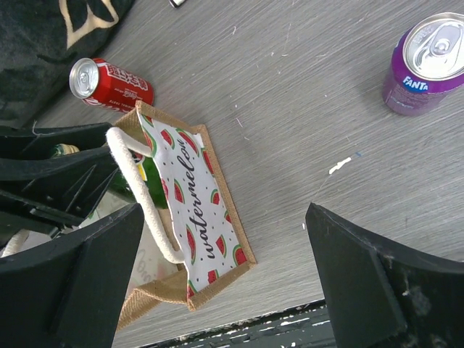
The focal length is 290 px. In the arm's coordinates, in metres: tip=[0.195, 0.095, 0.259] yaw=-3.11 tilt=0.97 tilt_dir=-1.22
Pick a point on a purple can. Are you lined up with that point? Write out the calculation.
Purple can: at (425, 72)
Where the gripper would land if lowered vertically: (305, 195)
Error right in the picture: about 0.116 m
Error up in the picture: about 0.104 m
Picture right, in the arm's axes = (cos(yaw), sin(yaw)) = (cos(-3.11), sin(-3.11)) = (-1.000, -0.032)
Picture up, in the arm's axes = (-sin(yaw), cos(yaw)) = (0.032, -1.000)
Move = error right * picture right + error up * picture up = 0.116 * (-1.000, -0.032) + 0.104 * (0.032, -1.000) = (-0.113, -0.108) m
Target = tip + move = (0.195, 0.095) + (-0.113, -0.108) = (0.082, -0.013) m
Distance to move = sqrt((-0.113)^2 + (-0.108)^2) = 0.156 m
Lined up (within 0.02 m)? 0.156 >= 0.02, so no
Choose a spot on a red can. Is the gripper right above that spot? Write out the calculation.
Red can: at (104, 85)
Where the gripper would land if lowered vertically: (305, 195)
Error right in the picture: about -0.240 m
Error up in the picture: about 0.147 m
Picture right, in the arm's axes = (cos(yaw), sin(yaw)) = (cos(-3.11), sin(-3.11)) = (-1.000, -0.032)
Picture up, in the arm's axes = (-sin(yaw), cos(yaw)) = (0.032, -1.000)
Move = error right * picture right + error up * picture up = -0.240 * (-1.000, -0.032) + 0.147 * (0.032, -1.000) = (0.245, -0.139) m
Target = tip + move = (0.195, 0.095) + (0.245, -0.139) = (0.440, -0.044) m
Distance to move = sqrt(0.245^2 + (-0.139)^2) = 0.282 m
Lined up (within 0.02 m)? 0.282 >= 0.02, so no
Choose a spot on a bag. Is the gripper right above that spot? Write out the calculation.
Bag: at (199, 233)
Where the gripper would land if lowered vertically: (305, 195)
Error right in the picture: about -0.108 m
Error up in the picture: about -0.044 m
Picture right, in the arm's axes = (cos(yaw), sin(yaw)) = (cos(-3.11), sin(-3.11)) = (-1.000, -0.032)
Picture up, in the arm's axes = (-sin(yaw), cos(yaw)) = (0.032, -1.000)
Move = error right * picture right + error up * picture up = -0.108 * (-1.000, -0.032) + (-0.044) * (0.032, -1.000) = (0.107, 0.047) m
Target = tip + move = (0.195, 0.095) + (0.107, 0.047) = (0.302, 0.142) m
Distance to move = sqrt(0.107^2 + 0.047^2) = 0.117 m
Lined up (within 0.02 m)? 0.117 >= 0.02, so no
